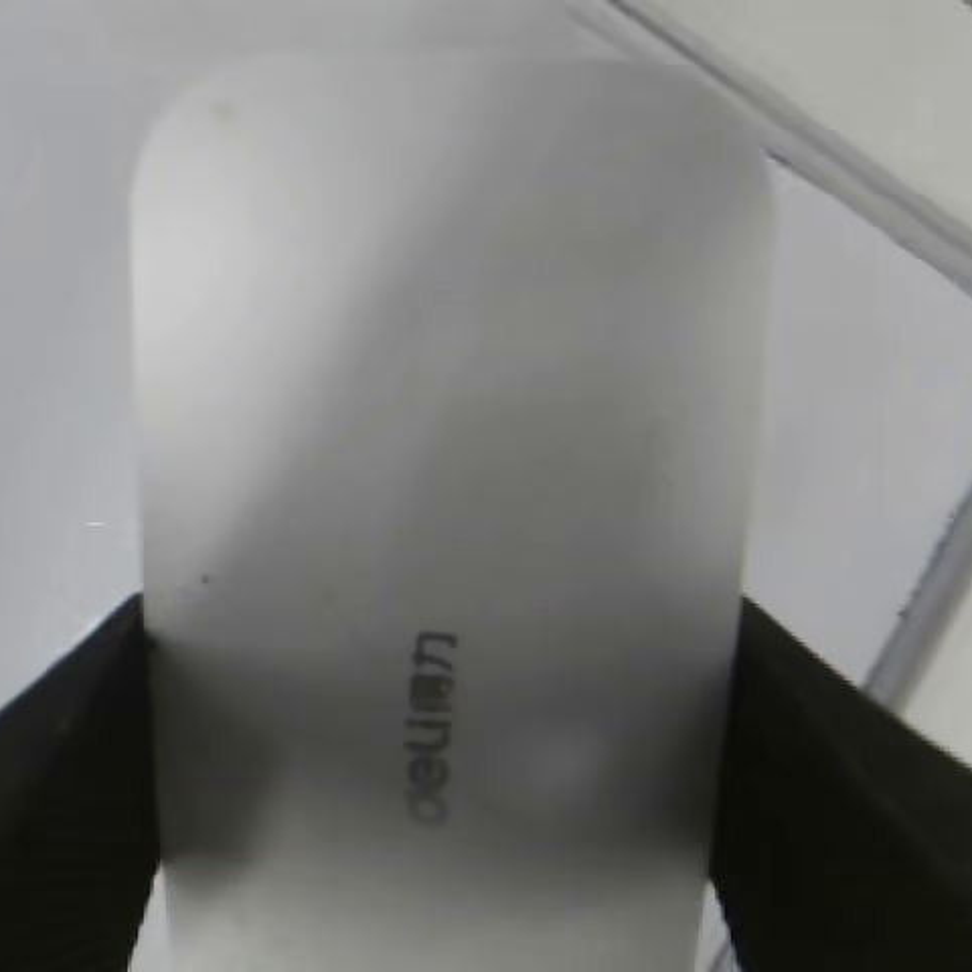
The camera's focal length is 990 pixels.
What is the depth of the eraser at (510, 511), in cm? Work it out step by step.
True size ≈ 6.1 cm
Endpoints: (142, 511), (746, 511)
Size in pixels = 746 - 142 = 604 px
Distance from the camera = focal length · true size / size in pixels = 990 · 6.1 / 604 = 10.0 cm
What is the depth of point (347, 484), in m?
0.10
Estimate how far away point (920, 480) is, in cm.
37.5
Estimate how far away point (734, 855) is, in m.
0.10
